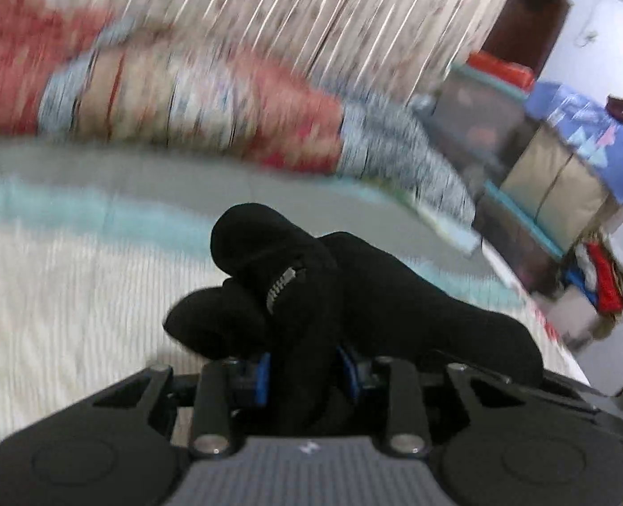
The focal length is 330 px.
Seen from the camera, pixel (x=297, y=74) lies at a depth of 79.9 centimetres.
Weighing pixel (x=535, y=292) against pixel (x=505, y=417) for camera distance, the nearer is pixel (x=505, y=417).
Pixel (x=457, y=210) has a depth from the camera of 88.9 centimetres.
In this photo, of pixel (x=139, y=275) and pixel (x=528, y=193), the one closer to the camera is pixel (x=139, y=275).
The distance between the lens and pixel (x=558, y=120) is 70.3 centimetres.
Pixel (x=139, y=275) lies at a distance from pixel (x=528, y=193) of about 100.4 centimetres.
